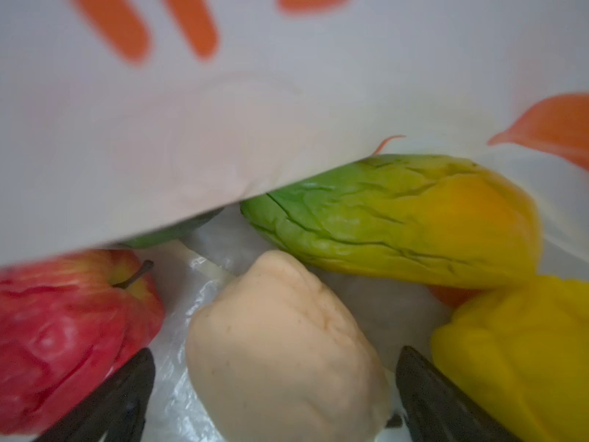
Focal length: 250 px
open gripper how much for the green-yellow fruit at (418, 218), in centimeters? Approximately 4.5 cm.
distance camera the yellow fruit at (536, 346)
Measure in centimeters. Estimated at 7.8 cm.
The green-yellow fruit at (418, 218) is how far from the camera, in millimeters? Estimated at 89 mm.
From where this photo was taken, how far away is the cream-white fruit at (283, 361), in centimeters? The camera is 8.1 cm from the cream-white fruit at (283, 361).
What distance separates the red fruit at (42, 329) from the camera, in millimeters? 89 mm or so.
